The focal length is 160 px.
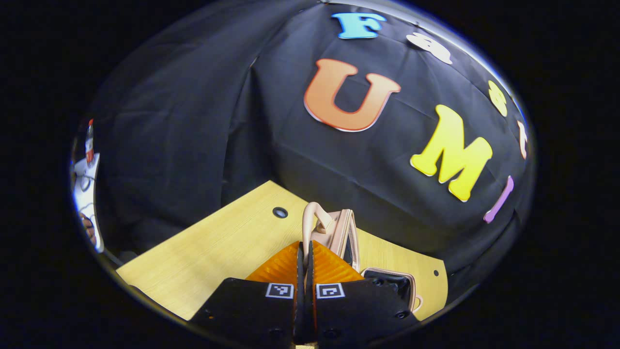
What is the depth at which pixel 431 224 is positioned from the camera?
463 millimetres

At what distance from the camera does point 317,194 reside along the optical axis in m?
0.58

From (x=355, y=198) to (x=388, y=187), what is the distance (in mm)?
129

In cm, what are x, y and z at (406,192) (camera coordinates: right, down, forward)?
(34.8, 6.4, 46.9)

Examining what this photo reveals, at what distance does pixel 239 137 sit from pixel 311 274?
0.64 metres

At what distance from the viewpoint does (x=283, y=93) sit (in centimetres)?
49.1

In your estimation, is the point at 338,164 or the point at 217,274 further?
the point at 338,164

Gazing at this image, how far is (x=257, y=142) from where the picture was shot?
59.4 centimetres

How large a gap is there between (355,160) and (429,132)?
0.30 m

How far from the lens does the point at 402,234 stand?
20.57 inches

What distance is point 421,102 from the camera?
362 millimetres

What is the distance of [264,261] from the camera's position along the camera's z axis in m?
0.30

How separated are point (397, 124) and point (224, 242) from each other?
0.63m

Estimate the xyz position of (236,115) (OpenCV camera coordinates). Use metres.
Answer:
(-0.297, -0.283, 0.527)

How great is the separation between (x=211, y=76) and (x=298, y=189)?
0.63 meters

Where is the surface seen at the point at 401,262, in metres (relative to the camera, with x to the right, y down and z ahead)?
(0.368, 0.391, 0.441)

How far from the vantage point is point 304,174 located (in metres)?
0.58

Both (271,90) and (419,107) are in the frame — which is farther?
(271,90)

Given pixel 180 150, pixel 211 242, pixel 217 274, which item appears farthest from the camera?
pixel 180 150

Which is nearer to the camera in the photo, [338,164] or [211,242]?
[211,242]

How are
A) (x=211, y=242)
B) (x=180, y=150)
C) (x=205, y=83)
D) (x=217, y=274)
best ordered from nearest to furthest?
(x=217, y=274) → (x=211, y=242) → (x=205, y=83) → (x=180, y=150)

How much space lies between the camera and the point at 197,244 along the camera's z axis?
0.800 ft

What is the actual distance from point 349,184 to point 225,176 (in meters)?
0.56
